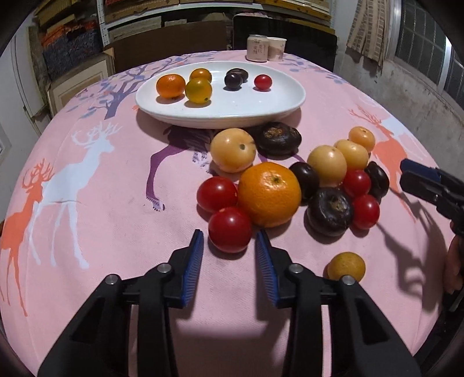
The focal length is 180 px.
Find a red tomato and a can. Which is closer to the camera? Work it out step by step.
Red tomato: at (229, 227), depth ≈ 10.5 cm
Can: at (257, 43), depth ≈ 38.4 cm
Compare the depths: 10.5 < 38.4
Closer to the camera: red tomato
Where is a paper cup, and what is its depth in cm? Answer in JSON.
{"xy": [276, 50], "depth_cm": 41.8}
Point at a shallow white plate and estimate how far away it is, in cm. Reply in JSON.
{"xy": [247, 106], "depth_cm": 23.0}
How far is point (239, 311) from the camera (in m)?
0.097
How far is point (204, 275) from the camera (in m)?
0.111
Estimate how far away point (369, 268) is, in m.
0.107
